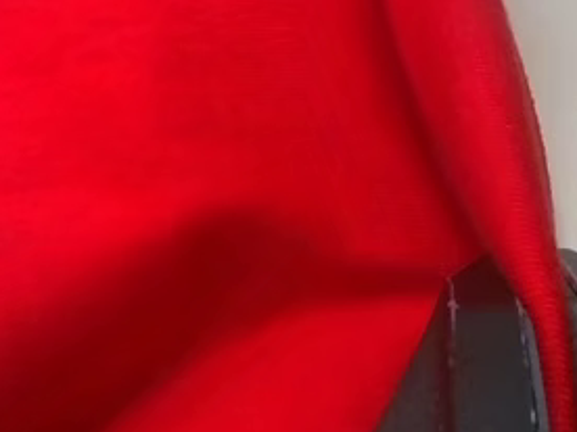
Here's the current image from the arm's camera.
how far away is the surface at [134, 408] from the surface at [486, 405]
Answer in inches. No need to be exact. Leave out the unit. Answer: 2
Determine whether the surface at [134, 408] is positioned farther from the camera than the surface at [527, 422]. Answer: yep
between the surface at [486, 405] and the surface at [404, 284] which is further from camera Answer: surface at [404, 284]
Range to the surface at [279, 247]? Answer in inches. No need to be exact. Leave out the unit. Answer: 4
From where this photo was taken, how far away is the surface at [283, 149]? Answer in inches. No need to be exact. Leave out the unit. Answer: 4
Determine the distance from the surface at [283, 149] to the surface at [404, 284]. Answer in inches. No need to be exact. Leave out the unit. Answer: 1
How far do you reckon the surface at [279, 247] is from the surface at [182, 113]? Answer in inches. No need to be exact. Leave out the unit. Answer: 1
